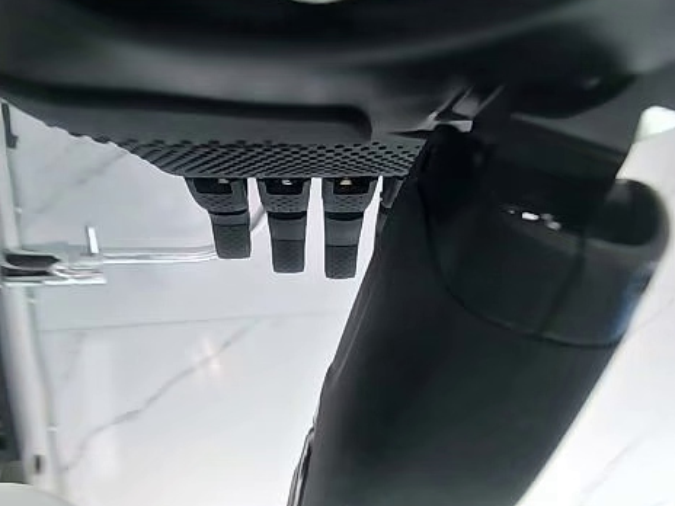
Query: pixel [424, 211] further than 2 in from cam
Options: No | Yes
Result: Yes
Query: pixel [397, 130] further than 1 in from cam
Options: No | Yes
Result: Yes
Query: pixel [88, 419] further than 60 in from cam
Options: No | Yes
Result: No
